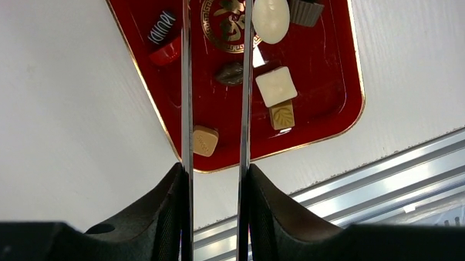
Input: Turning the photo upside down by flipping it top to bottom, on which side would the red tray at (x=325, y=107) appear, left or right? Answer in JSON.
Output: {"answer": "right"}
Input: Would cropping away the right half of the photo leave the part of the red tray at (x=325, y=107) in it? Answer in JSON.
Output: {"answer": "no"}
